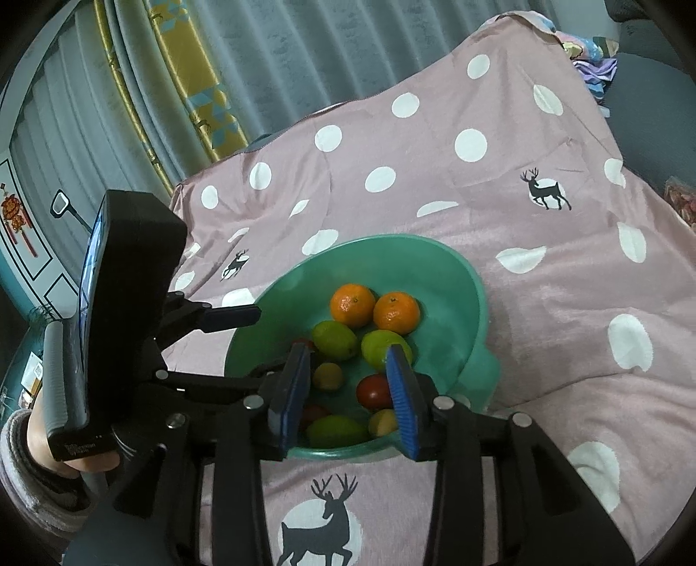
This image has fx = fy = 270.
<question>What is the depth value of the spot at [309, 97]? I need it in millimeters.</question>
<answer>Roughly 835 millimeters.</answer>
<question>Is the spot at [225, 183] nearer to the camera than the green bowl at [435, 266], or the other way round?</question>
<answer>The green bowl at [435, 266].</answer>
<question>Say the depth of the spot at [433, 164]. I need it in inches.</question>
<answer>Roughly 18.8 inches.</answer>
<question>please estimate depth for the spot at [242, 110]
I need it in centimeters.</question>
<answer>Roughly 87.7 centimeters.</answer>
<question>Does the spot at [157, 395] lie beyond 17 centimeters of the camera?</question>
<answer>No.</answer>
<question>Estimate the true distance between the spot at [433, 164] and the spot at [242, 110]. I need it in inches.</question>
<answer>Roughly 34.8 inches.</answer>
